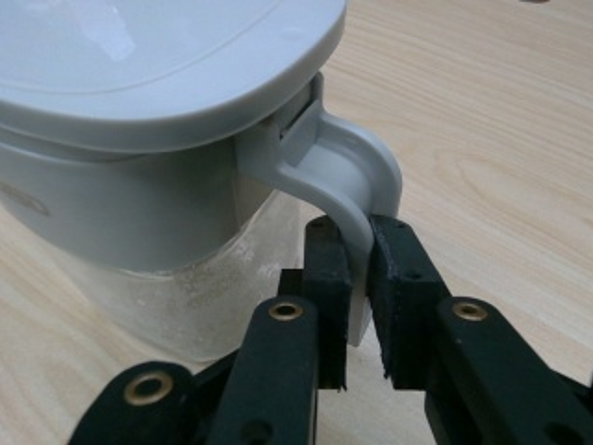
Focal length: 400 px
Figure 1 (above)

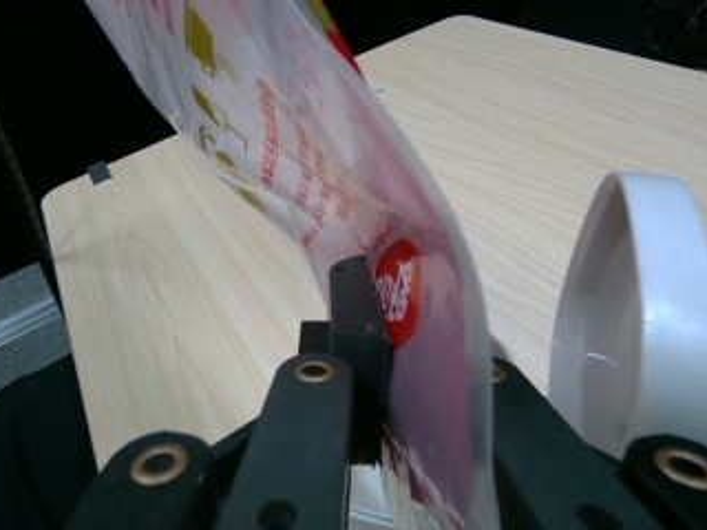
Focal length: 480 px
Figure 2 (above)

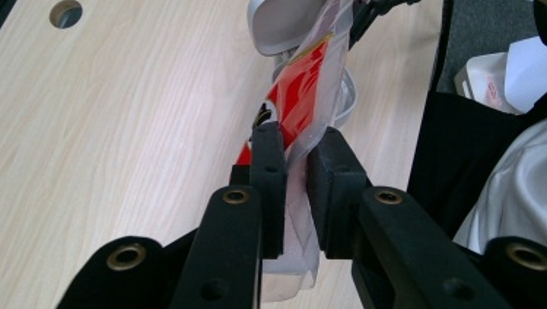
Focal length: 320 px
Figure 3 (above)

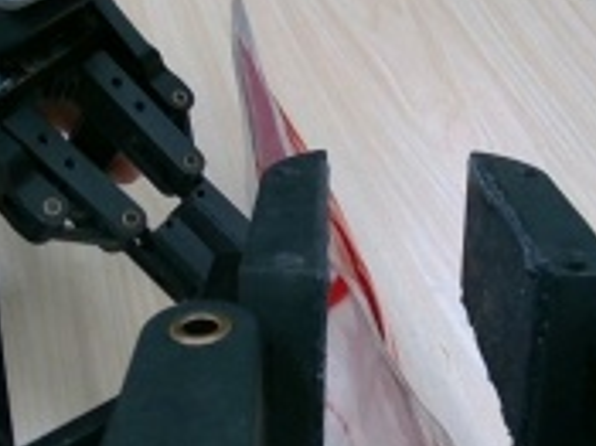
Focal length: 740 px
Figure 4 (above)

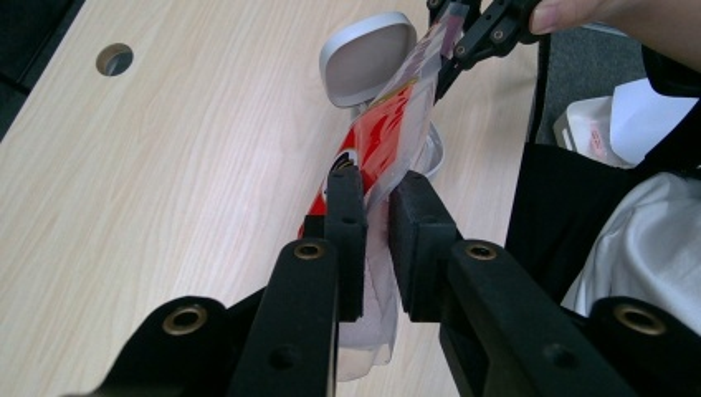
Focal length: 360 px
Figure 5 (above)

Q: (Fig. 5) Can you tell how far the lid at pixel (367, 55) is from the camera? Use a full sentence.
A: The camera is separated from the lid at pixel (367, 55) by 10.2 in.
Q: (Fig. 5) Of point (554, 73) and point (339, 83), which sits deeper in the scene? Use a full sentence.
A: Of the two, point (554, 73) and point (339, 83), the farther is point (554, 73).
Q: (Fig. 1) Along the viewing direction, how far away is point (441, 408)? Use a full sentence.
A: Point (441, 408) lies at roughly 2.8 in from the camera.
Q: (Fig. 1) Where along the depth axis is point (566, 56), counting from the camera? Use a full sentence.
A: The camera is separated from point (566, 56) by 11.4 in.
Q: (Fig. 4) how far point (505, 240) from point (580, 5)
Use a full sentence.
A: distance from point (505, 240) to point (580, 5) is roughly 17.1 in
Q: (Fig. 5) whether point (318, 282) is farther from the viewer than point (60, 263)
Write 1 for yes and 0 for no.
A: 0
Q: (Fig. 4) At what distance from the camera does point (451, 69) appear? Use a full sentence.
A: From the look of it, point (451, 69) is 16.9 in from the camera.
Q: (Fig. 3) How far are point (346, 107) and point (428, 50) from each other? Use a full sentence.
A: Taking depth into account, point (346, 107) and point (428, 50) are 8.0 in apart.
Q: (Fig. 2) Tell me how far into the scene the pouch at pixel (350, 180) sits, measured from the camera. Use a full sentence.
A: Along the camera's viewing axis, the pouch at pixel (350, 180) is 3.8 in out.
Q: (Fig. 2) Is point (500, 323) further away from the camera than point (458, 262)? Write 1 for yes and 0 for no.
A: 1
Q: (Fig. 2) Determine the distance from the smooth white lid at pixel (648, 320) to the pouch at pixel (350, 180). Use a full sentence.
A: Between the smooth white lid at pixel (648, 320) and the pouch at pixel (350, 180), the distance is 2.3 in.
